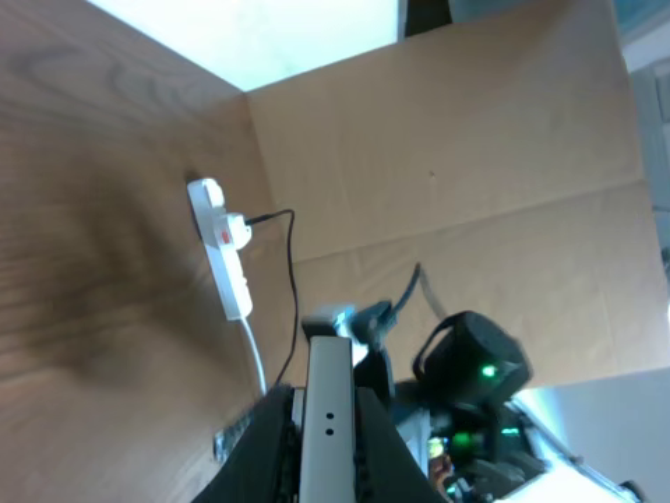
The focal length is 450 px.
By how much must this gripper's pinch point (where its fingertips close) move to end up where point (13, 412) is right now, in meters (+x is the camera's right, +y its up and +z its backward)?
(-0.210, -0.073, -0.197)

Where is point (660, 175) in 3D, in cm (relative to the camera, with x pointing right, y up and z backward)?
(193.8, 45.3, -271.7)

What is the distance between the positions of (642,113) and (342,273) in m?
2.656

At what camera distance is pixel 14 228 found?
0.327 m

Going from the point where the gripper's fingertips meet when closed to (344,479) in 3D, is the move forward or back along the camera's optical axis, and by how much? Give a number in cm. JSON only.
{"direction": "back", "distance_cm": 2.5}

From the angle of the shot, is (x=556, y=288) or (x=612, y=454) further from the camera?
(x=612, y=454)

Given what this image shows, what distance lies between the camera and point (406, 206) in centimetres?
99.4

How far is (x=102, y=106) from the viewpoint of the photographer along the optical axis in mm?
473

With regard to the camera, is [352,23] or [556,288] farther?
[556,288]

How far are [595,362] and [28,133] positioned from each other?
105.1cm

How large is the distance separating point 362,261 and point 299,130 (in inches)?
12.86

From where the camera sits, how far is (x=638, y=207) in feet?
2.979

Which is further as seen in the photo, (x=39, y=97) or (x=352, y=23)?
(x=352, y=23)

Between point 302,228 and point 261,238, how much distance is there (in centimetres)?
16.2

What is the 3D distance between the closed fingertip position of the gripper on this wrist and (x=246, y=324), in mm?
611

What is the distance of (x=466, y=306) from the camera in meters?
0.997

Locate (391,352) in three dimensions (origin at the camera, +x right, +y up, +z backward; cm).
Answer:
(13.0, -23.4, -105.2)

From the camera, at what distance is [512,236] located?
96.1 cm

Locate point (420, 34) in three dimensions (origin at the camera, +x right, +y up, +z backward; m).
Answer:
(0.177, 0.450, -0.941)

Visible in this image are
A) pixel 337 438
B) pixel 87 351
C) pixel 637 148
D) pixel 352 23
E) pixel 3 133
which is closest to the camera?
pixel 337 438

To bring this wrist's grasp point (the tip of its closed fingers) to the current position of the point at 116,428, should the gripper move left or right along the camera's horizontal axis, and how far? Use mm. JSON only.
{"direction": "left", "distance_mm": 185}

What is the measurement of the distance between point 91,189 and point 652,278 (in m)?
1.011

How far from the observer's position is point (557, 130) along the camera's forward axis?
3.001 ft

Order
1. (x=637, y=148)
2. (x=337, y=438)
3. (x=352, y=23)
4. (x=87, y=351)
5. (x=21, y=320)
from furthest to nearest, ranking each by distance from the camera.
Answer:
(x=637, y=148) > (x=352, y=23) > (x=87, y=351) > (x=21, y=320) > (x=337, y=438)

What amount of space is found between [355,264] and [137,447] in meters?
0.682

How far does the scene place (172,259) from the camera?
543mm

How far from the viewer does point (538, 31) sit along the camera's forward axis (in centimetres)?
89.6
